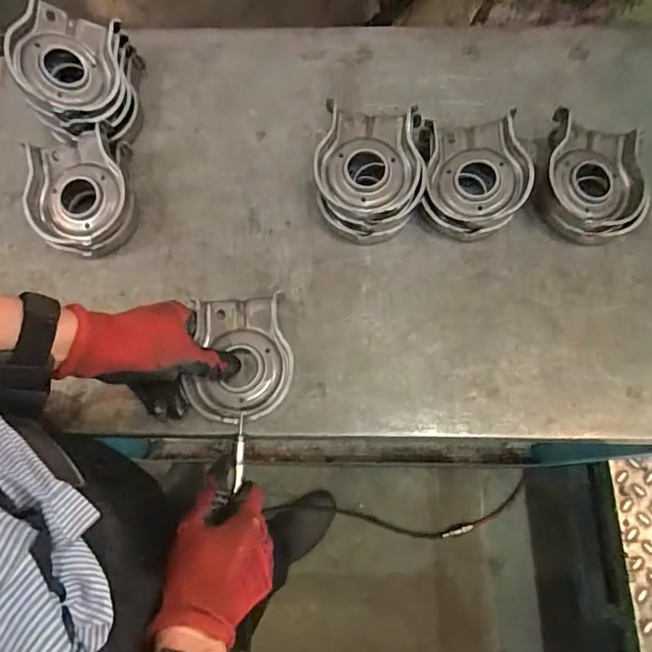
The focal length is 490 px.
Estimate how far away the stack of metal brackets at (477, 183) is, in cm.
52.0
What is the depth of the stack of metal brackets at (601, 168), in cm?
51.1
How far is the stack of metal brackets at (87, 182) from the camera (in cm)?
52.2
